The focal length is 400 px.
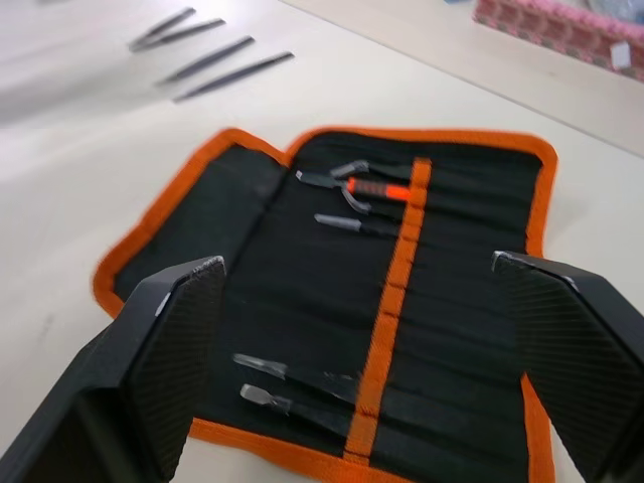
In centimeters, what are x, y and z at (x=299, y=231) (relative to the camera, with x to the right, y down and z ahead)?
(-1.3, -0.4, 21.8)

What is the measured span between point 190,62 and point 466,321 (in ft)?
1.059

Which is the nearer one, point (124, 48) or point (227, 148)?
point (227, 148)

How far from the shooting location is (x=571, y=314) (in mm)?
70

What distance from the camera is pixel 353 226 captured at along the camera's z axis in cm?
21.8

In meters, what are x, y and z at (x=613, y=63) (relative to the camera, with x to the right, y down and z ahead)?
(0.238, -0.143, 0.319)

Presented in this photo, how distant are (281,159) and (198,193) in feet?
0.185

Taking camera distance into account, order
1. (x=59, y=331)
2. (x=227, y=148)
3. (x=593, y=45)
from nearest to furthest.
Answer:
(x=59, y=331), (x=227, y=148), (x=593, y=45)

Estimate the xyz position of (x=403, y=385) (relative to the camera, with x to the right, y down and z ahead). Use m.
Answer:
(0.033, 0.060, 0.160)

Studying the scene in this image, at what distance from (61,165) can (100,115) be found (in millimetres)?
62

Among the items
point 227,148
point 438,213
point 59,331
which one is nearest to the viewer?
point 59,331

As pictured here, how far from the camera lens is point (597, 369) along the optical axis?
64 millimetres

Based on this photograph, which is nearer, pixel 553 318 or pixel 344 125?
pixel 553 318

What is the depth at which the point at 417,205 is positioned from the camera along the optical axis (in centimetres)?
22.4

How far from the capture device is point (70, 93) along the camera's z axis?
325 millimetres

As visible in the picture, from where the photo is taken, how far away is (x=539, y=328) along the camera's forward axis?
0.082 m

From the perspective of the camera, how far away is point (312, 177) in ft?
0.800

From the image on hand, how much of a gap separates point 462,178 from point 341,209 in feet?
0.245

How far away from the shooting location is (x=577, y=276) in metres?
0.074

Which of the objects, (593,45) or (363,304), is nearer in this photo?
(363,304)

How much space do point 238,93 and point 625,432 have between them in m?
0.315

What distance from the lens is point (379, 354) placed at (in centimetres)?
17.0

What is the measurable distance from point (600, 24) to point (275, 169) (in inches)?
11.73
